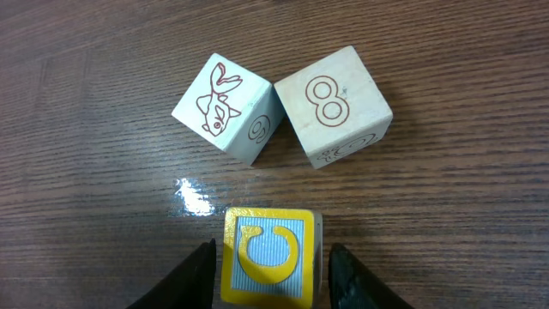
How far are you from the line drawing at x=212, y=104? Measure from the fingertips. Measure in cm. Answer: About 5.8 centimeters.
